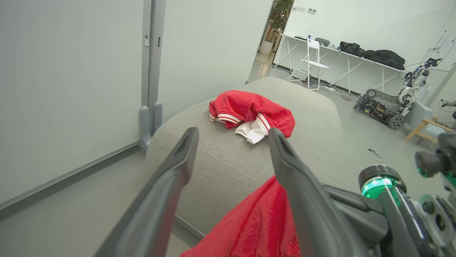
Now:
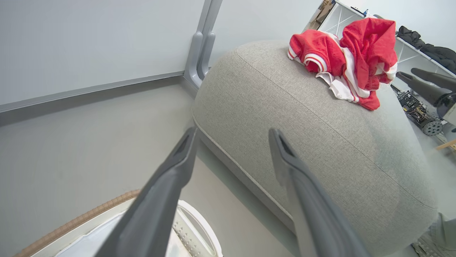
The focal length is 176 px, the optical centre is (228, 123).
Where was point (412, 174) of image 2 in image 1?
hidden
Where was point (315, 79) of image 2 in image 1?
[232, 135]
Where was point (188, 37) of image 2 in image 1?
[135, 113]
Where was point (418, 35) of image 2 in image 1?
[358, 46]
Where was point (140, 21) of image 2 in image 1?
[83, 116]
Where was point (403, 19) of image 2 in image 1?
[340, 36]
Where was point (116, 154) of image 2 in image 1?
[76, 242]
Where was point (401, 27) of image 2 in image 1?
[341, 42]
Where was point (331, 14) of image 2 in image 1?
[281, 45]
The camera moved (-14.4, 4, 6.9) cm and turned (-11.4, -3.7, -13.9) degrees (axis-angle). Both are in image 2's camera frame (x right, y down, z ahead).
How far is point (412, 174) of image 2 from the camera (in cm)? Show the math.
In image 1: hidden, so can't triangulate
Estimated depth ≈ 29.7 cm
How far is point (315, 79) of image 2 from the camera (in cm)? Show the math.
In image 1: (232, 135)
Lens distortion: small
With the camera's turn undone = (232, 135) rotated by (11.4, 3.7, 13.9) degrees = (245, 102)
Disparity in x = 245 - 315 = -70 px
Pixels from centre = 245 - 228 = 17 px
Depth = (focal length · move right - pixels from centre · move ahead) / disparity = (176 · (-14.4) - 17 · 6.9) / (-70) = (-2534.4 - 117.3) / (-70) = -2651.7 / (-70) = 37.9 cm
